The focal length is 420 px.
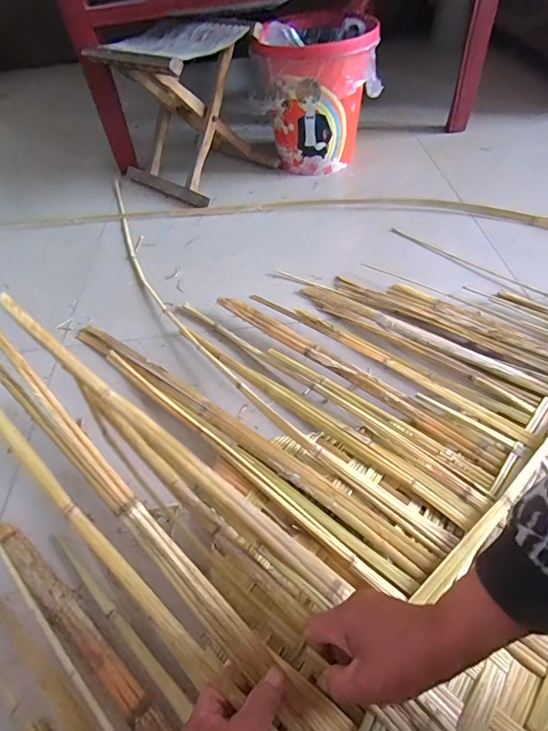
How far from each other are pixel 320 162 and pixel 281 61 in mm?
226

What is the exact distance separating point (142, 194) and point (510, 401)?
971 mm

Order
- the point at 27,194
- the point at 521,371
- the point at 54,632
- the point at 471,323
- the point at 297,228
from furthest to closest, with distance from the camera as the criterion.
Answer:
the point at 27,194
the point at 297,228
the point at 471,323
the point at 521,371
the point at 54,632

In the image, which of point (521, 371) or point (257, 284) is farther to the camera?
point (257, 284)

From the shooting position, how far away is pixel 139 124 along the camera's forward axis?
1.378 metres

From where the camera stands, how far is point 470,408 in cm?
55.5

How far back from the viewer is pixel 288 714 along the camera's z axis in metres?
0.343

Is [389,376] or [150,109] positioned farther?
[150,109]

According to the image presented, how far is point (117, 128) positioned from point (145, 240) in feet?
1.351

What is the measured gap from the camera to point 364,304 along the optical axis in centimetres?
72.3

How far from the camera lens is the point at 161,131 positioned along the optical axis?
3.604ft

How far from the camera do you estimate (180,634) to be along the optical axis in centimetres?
34.4

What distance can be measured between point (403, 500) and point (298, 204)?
2.264 feet

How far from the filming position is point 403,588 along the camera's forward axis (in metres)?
0.432

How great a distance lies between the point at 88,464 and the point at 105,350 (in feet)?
1.269

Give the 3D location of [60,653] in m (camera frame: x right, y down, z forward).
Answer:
(-0.211, 0.284, 0.417)

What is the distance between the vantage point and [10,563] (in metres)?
0.497

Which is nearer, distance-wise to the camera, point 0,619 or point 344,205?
point 0,619

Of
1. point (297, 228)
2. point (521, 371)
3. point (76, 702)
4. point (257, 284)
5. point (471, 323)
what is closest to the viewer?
point (76, 702)

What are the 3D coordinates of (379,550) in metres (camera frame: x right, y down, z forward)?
(0.113, 0.199, 0.454)

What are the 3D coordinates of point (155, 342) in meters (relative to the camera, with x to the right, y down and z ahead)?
(-0.206, -0.041, 0.734)

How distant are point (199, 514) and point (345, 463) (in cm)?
18.3

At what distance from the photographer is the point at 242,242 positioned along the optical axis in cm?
89.4
